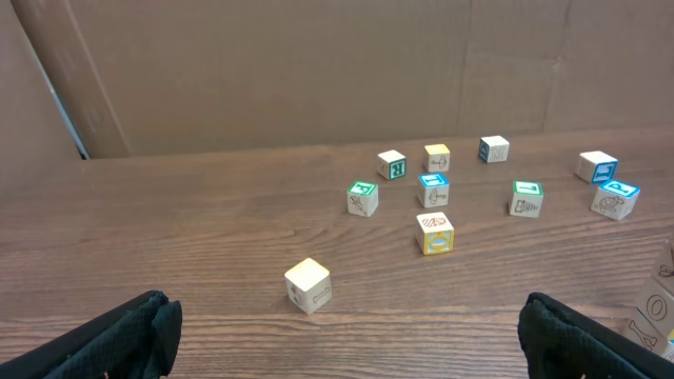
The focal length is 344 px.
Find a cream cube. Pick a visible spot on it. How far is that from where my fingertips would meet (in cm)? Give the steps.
Where the fingertips would meet: pixel (334, 311), depth ≈ 9.5 cm
Cream cube: pixel (306, 284), depth ≈ 29.0 cm
Ahead = object depth - fingertip depth = 29.0 - 9.5 = 19.5 cm
Right of the fingertips ≈ -2.5 cm
Down from the fingertips ≈ 4.6 cm
Distance = √(ahead² + right² + down²) = √(19.5² + (-2.5)² + 4.6²) = 20.2 cm
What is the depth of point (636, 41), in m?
0.516
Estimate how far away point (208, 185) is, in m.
0.528
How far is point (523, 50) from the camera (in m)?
0.535
